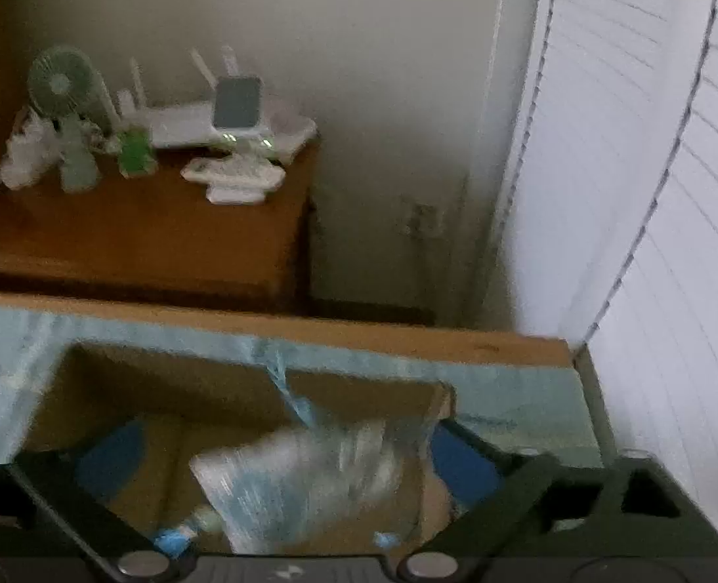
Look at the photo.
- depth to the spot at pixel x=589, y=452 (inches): 12.3
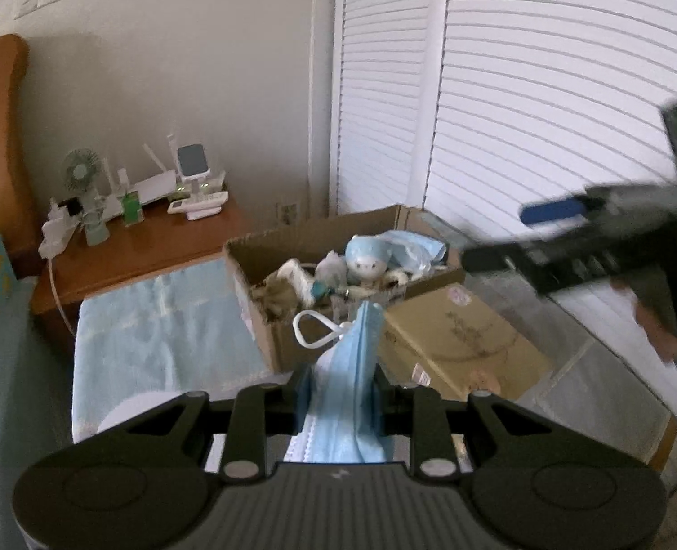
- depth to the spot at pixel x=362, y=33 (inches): 26.5
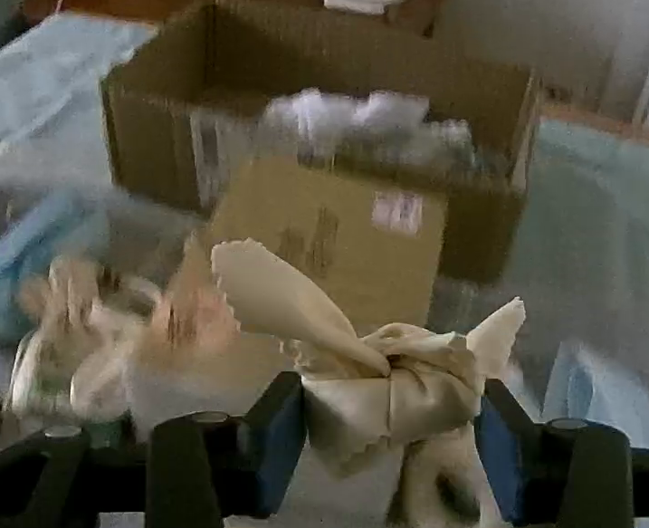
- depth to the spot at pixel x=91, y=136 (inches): 16.6
